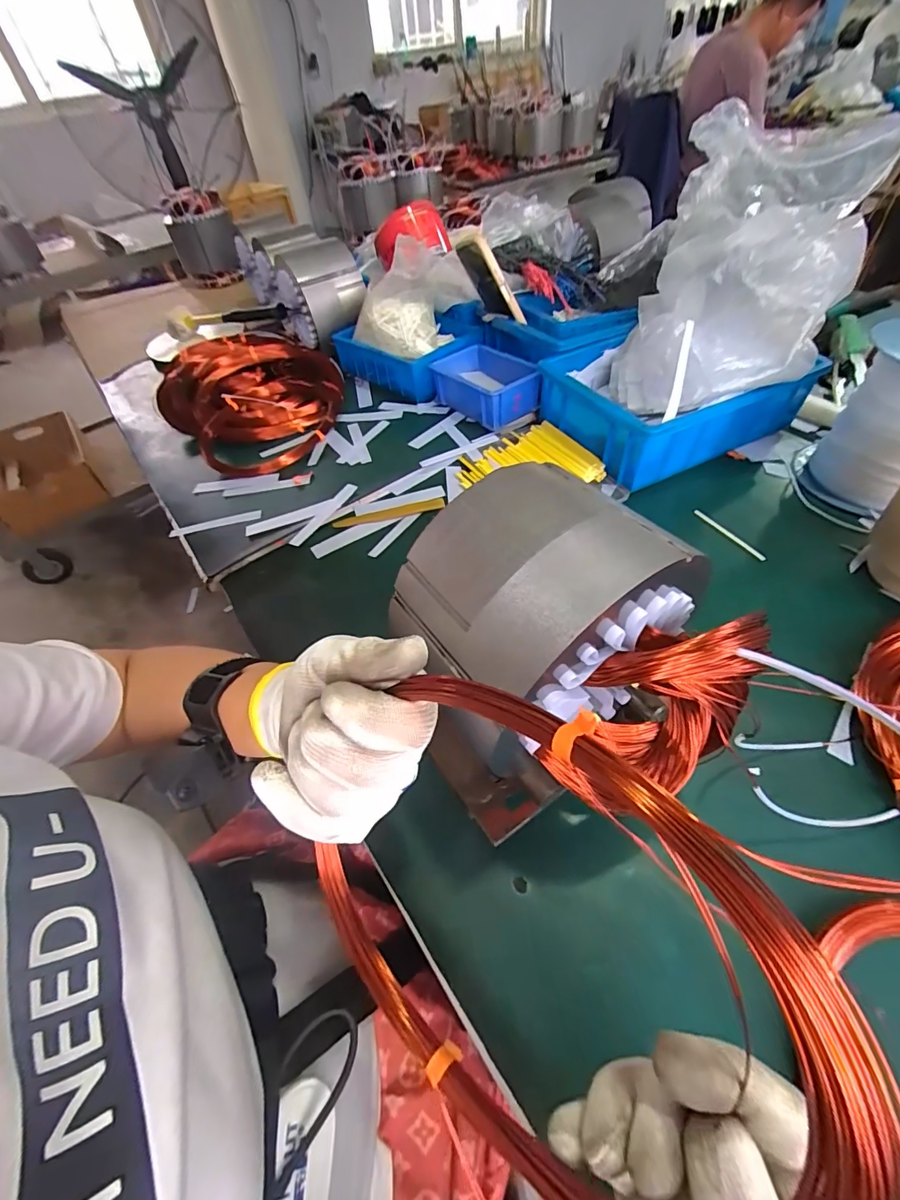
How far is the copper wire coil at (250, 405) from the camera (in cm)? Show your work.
Endpoints: (156, 404), (343, 404)
Actual size ≈ 28.3 cm
Size in the image = 343 - 156 = 187 px
Focal length ≈ 450 px
Distance from the camera = focal length × actual size / size in the image = 450 × 28.3 / 187 = 68.1 cm
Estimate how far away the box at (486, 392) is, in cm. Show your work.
Endpoints: (434, 384), (540, 384)
Actual size ≈ 14.8 cm
Size in the image = 540 - 434 = 106 px
Distance from the camera = focal length × actual size / size in the image = 450 × 14.8 / 106 = 62.8 cm
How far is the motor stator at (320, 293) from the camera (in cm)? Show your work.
Endpoints: (292, 248), (325, 349)
Actual size ≈ 18.0 cm
Size in the image = √((325 - 292)² + (349 - 248)²) = 106 px
Distance from the camera = focal length × actual size / size in the image = 450 × 18.0 / 106 = 76.4 cm
